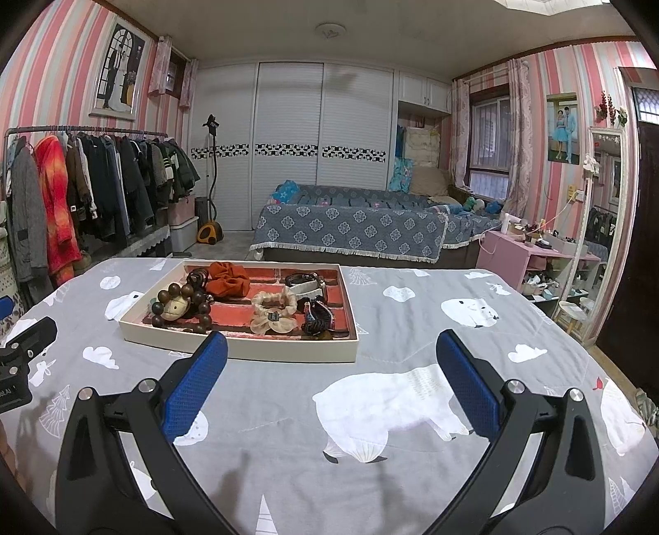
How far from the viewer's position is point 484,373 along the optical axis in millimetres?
66

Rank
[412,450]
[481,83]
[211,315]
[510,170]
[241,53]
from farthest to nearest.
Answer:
1. [241,53]
2. [481,83]
3. [510,170]
4. [211,315]
5. [412,450]

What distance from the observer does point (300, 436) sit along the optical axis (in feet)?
0.63

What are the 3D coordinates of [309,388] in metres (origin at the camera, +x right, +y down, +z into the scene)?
(-0.020, 0.137, 0.250)

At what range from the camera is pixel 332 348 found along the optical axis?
0.921ft

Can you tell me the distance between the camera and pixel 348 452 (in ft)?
0.57

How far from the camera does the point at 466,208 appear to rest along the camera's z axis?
2781mm

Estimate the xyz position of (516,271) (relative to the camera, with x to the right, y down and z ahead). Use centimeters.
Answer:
(128.0, 6.5, 139.5)

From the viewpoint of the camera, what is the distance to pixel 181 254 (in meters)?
2.61

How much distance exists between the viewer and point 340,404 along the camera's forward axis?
22.9 centimetres

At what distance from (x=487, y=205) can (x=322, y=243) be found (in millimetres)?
2241

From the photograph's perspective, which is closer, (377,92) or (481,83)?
(481,83)

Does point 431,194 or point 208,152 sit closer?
point 208,152

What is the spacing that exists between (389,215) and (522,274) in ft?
3.33

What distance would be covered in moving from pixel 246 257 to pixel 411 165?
2.65 meters

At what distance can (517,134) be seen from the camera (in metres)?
1.76

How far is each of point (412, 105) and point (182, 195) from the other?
131.89 inches
